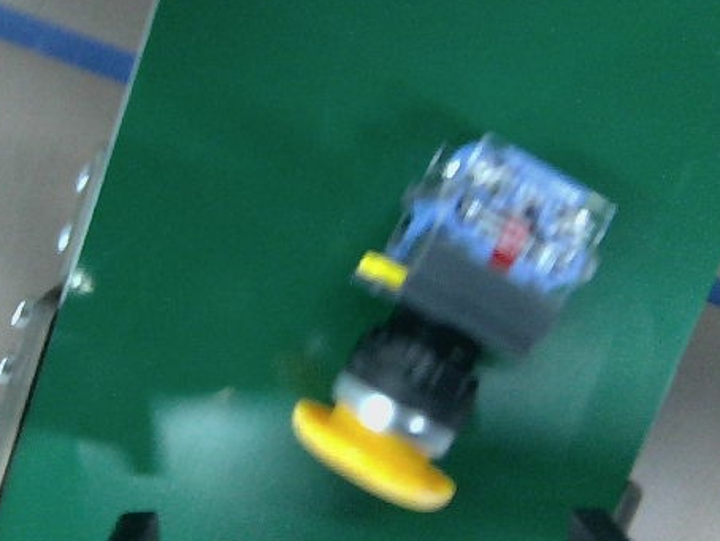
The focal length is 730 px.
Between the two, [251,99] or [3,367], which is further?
[3,367]

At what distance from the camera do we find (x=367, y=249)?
172 mm

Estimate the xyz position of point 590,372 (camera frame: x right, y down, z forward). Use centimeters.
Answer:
(5.7, 2.5, 18.7)

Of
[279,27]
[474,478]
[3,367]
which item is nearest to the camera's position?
[279,27]

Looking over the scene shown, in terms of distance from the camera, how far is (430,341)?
0.546 ft

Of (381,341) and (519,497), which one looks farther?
(519,497)

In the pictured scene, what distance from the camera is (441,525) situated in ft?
0.617

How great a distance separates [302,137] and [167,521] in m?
0.097

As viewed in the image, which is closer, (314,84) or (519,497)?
(314,84)

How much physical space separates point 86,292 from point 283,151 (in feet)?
0.178

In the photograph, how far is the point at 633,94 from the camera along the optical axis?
0.176 meters

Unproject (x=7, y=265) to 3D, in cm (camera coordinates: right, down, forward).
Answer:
(-11.2, -0.1, 22.6)

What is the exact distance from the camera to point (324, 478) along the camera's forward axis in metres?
0.180

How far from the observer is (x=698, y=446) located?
0.285 metres

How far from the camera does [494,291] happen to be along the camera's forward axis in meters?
0.163

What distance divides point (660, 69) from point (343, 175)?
79 mm

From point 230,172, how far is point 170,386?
0.052 metres

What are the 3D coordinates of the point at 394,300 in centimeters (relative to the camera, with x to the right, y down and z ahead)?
(0.8, 0.7, 17.2)

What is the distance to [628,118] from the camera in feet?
0.581

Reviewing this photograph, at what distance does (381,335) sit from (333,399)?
0.067 feet

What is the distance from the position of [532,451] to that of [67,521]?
0.376 feet

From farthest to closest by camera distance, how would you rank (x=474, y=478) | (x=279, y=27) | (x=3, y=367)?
(x=3, y=367), (x=474, y=478), (x=279, y=27)

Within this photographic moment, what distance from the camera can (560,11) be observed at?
169mm
